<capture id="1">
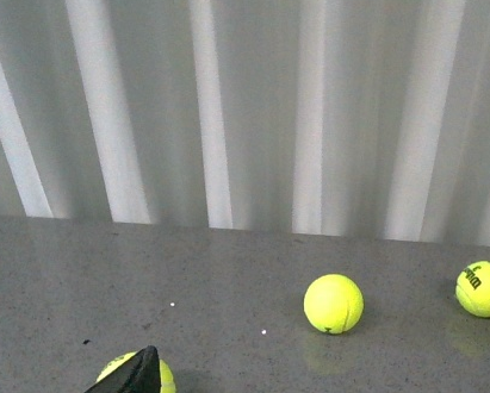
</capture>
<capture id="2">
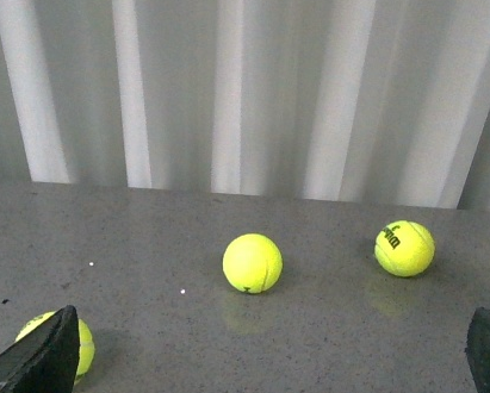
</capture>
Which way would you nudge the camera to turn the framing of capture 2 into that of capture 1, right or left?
Left

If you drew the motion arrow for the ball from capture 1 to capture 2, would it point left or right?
Left

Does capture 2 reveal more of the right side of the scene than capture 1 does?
Yes

